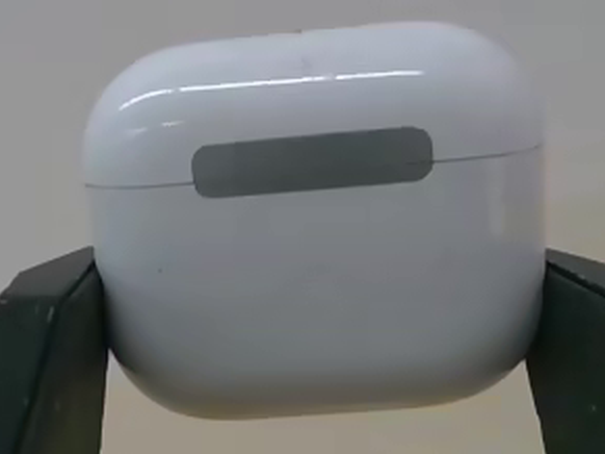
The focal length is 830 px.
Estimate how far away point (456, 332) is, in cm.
8.8
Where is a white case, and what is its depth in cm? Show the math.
Position in the image: (321, 198)
Edge pixels: (93, 237), (541, 204)
Size in the image = √((541 − 93)² + (237 − 204)²) = 449 px
Actual size ≈ 4.7 cm
Distance = focal length × actual size / size in the image = 830 × 4.7 / 449 = 8.7 cm
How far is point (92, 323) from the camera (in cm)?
8.9
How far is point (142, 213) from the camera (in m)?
0.09
